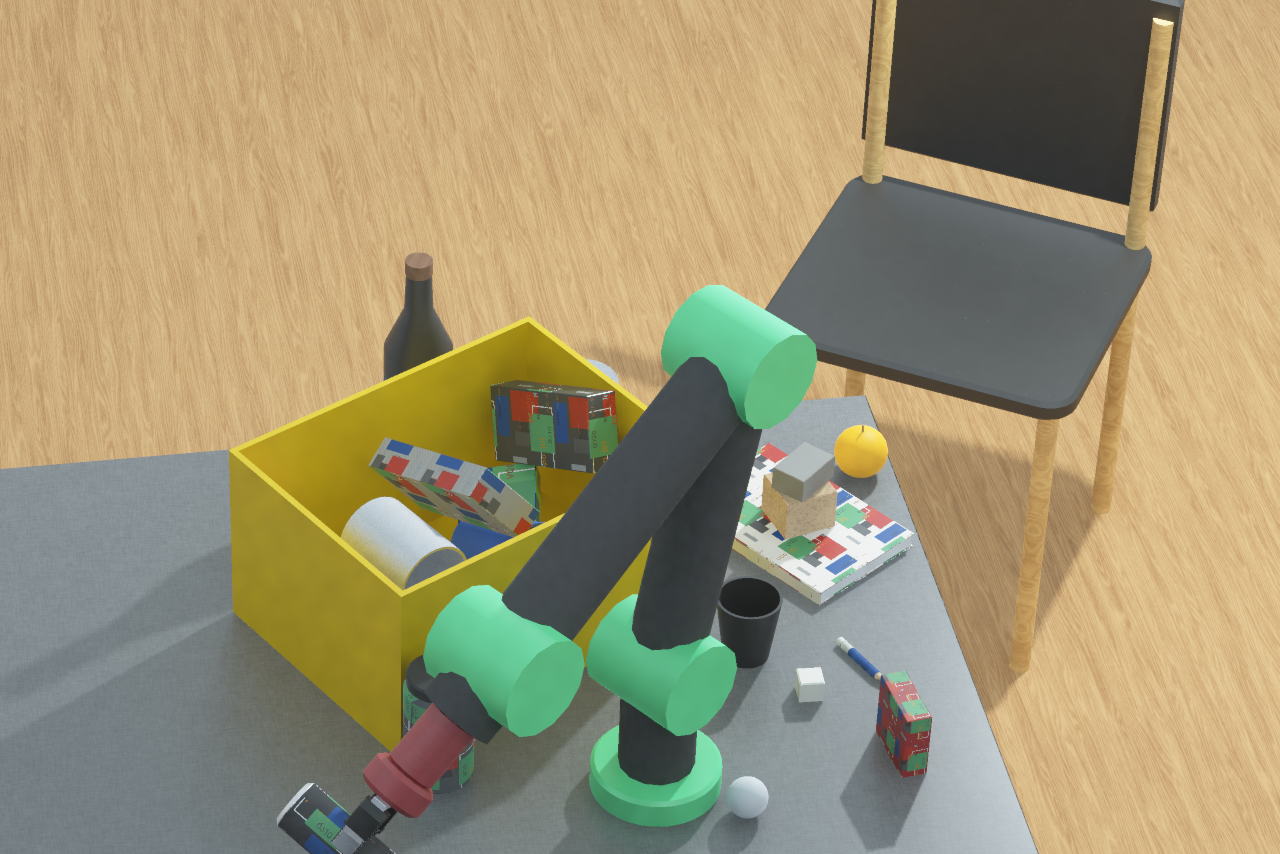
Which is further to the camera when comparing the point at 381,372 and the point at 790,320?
the point at 381,372

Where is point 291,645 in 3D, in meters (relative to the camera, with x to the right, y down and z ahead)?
(-0.369, 0.231, 4.599)

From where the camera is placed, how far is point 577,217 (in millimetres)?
6738

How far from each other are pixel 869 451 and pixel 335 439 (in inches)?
24.67

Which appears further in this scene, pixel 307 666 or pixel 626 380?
pixel 626 380

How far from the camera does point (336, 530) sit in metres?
4.712

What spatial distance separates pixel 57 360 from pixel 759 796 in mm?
2252

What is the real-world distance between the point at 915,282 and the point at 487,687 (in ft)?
6.257

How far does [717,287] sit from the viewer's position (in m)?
4.238

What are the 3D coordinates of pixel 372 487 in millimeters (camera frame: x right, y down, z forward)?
(-290, 66, 4715)

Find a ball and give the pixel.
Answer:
(747,797)

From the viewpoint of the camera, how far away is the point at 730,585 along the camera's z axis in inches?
182.30

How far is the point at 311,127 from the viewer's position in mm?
6910

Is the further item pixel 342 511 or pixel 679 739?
pixel 342 511

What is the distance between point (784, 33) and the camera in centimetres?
718.3

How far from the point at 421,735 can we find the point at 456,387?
28.15 inches

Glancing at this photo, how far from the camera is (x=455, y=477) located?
4.506 m

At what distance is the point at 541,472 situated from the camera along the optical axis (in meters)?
4.843
